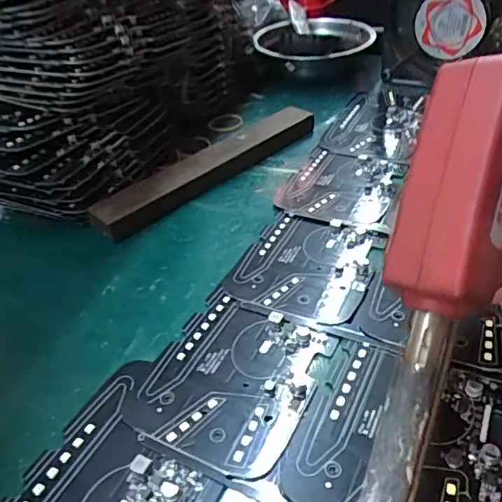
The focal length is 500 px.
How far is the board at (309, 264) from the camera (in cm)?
29.4
